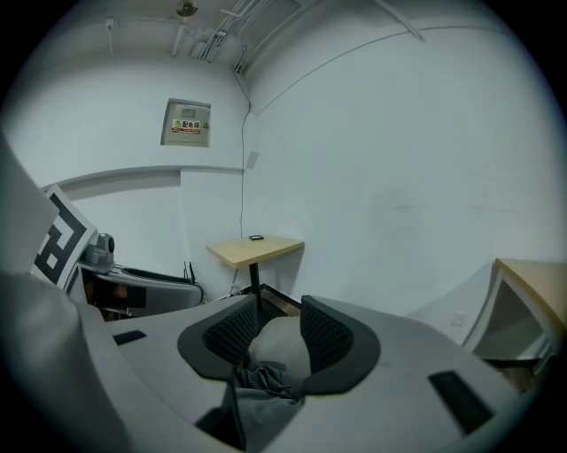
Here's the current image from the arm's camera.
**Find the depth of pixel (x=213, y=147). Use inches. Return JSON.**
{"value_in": 40.4}

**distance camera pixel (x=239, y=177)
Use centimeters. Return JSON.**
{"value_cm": 127.7}

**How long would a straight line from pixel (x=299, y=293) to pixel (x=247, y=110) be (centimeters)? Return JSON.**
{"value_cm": 195.4}

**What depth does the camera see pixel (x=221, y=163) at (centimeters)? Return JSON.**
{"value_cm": 109.0}

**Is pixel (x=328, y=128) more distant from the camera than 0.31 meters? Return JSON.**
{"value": true}

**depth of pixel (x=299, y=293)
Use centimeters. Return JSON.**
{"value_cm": 107.0}

